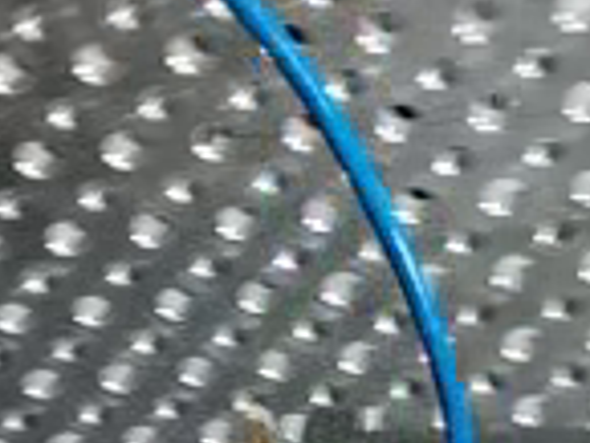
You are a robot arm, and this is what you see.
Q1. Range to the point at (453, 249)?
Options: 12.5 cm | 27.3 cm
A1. 27.3 cm

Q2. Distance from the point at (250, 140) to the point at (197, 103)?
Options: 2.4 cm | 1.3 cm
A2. 1.3 cm

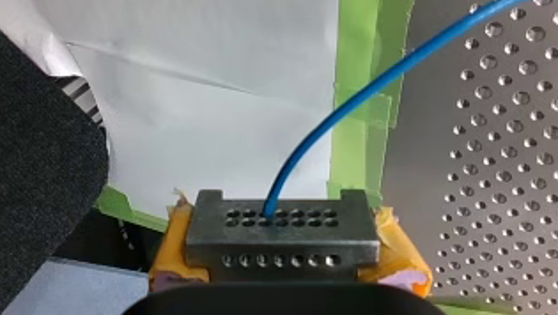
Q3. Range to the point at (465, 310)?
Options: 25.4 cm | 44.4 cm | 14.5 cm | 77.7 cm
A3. 44.4 cm

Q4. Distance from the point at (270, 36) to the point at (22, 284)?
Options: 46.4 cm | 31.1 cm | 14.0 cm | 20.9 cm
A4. 31.1 cm

